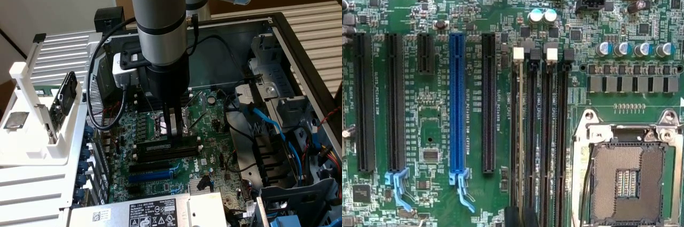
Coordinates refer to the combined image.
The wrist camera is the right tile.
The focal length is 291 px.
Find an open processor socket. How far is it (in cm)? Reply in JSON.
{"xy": [629, 184], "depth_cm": 20.1}
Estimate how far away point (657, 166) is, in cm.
20.1
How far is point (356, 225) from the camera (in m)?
0.201
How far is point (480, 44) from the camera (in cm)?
19.4
